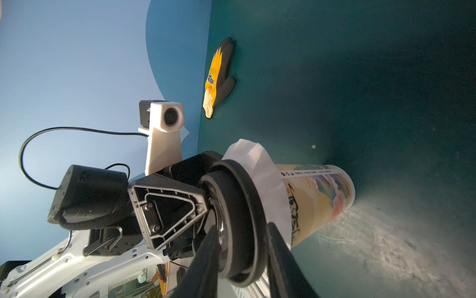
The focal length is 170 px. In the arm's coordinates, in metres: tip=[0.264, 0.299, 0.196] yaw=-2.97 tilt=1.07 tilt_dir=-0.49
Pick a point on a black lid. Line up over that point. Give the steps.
Black lid: at (232, 206)
Spot straight below the gripper: (290, 228)
Gap right in the picture ≈ -0.021 m
Gap up in the picture ≈ 0.014 m
Picture right, in the arm's axes = (cos(yaw), sin(yaw)) = (cos(-2.97), sin(-2.97)) = (-0.985, -0.171)
Picture up, in the arm's axes = (-sin(yaw), cos(yaw)) = (0.171, -0.985)
Move = gap right × picture right + gap up × picture up = -0.021 × (-0.985, -0.171) + 0.014 × (0.171, -0.985) = (0.023, -0.010) m
Goal = tip + move = (0.264, 0.299) + (0.023, -0.010) = (0.287, 0.289) m
Distance to move = √(0.023² + (-0.010)²) = 0.025 m
Lined up to begin with (within 0.02 m)? 0.025 ≥ 0.02, so no
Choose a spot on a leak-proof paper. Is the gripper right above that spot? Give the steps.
Leak-proof paper: at (270, 180)
Spot straight below the gripper: (290, 228)
Gap right in the picture ≈ -0.010 m
Gap up in the picture ≈ 0.030 m
Picture right, in the arm's axes = (cos(yaw), sin(yaw)) = (cos(-2.97), sin(-2.97)) = (-0.985, -0.171)
Picture up, in the arm's axes = (-sin(yaw), cos(yaw)) = (0.171, -0.985)
Move = gap right × picture right + gap up × picture up = -0.010 × (-0.985, -0.171) + 0.030 × (0.171, -0.985) = (0.015, -0.028) m
Goal = tip + move = (0.264, 0.299) + (0.015, -0.028) = (0.279, 0.271) m
Distance to move = √(0.015² + (-0.028)²) = 0.032 m
Lined up (within 0.02 m)? 0.032 ≥ 0.02, so no
